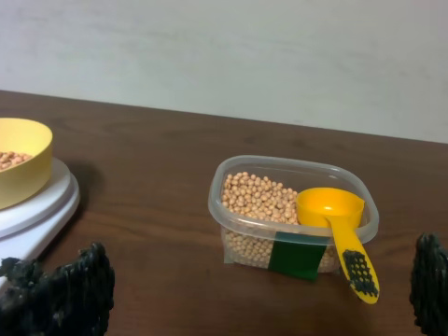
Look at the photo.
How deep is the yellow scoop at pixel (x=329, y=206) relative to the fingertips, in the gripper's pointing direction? 0.192 m
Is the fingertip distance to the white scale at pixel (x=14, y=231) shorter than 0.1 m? nope
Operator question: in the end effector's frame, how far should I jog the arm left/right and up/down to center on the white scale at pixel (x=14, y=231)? 0.215 m to the left and 0.092 m down
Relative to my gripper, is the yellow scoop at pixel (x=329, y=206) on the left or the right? right
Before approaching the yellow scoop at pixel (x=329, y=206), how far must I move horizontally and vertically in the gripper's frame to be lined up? 0.074 m to the right and 0.094 m down
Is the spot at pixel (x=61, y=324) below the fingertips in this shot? yep
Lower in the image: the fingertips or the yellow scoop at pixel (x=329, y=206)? the fingertips
